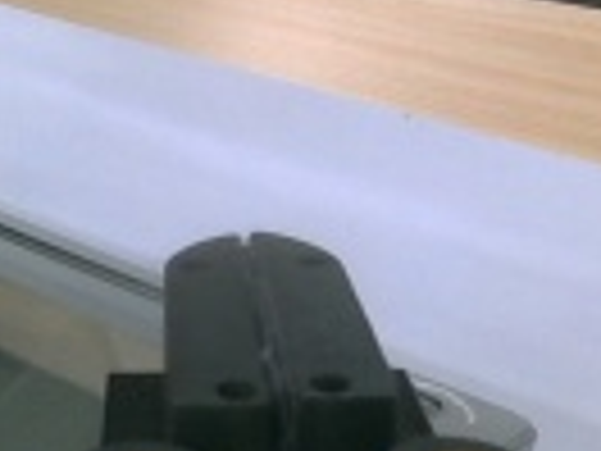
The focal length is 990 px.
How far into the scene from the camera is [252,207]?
29.8 centimetres

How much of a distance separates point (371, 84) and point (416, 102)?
20mm

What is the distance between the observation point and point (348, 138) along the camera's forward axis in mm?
316

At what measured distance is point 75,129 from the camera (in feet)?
1.10

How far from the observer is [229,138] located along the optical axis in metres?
0.32

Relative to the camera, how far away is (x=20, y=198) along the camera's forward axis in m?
0.31

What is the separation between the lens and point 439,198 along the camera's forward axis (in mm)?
293

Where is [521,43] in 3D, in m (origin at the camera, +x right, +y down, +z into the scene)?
(0.079, -0.066, 0.378)

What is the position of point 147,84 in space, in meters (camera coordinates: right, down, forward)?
(-0.054, -0.050, 0.347)

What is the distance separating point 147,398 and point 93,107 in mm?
267

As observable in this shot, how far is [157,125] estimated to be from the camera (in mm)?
332

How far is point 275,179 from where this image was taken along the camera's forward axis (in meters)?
0.31

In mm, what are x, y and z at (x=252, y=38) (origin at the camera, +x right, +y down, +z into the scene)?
(-20, -75, 403)

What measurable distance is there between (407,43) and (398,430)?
319mm

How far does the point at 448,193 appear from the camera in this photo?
29.4cm

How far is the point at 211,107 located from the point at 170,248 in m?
0.07
